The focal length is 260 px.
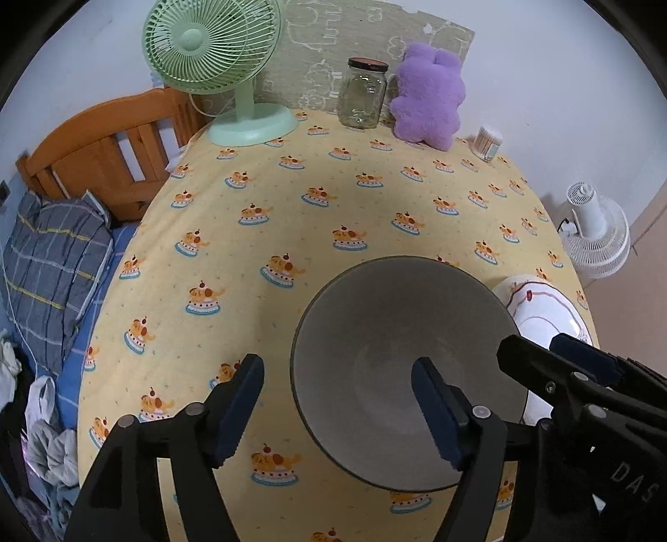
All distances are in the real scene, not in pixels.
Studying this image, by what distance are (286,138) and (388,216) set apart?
23.3 cm

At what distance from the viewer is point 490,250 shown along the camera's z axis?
11.68 inches

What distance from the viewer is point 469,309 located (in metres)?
0.137

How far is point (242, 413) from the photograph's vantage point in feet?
0.267

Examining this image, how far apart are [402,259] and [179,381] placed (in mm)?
203

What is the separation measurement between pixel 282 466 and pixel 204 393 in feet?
0.286

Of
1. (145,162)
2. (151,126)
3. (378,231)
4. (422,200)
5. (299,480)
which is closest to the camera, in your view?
(299,480)

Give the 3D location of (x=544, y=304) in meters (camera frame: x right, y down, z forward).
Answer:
(0.231, 0.014, 0.215)

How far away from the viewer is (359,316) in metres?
0.140

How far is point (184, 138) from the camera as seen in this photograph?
444 mm

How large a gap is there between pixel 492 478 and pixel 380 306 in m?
0.110

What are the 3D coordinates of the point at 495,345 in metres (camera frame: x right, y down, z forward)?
(0.092, 0.031, 0.126)

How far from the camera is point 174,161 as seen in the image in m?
0.440

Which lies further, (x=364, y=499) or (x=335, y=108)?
(x=335, y=108)

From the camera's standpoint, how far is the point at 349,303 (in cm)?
13.8

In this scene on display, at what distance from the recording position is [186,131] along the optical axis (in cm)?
43.0

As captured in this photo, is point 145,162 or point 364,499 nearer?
point 364,499
